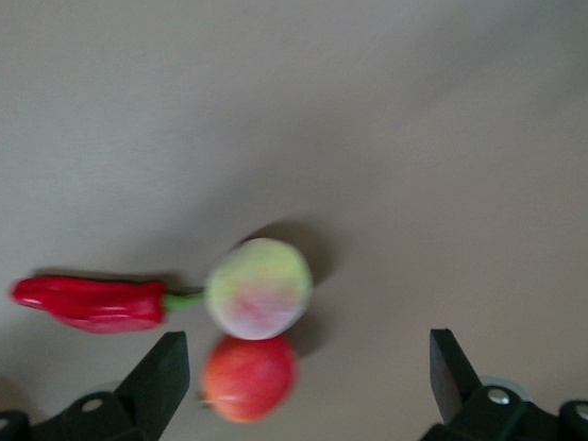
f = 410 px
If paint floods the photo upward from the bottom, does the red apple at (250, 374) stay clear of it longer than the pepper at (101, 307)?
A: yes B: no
B

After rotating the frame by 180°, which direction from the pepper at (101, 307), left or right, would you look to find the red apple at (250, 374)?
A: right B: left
B

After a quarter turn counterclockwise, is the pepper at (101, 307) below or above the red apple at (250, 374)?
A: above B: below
B

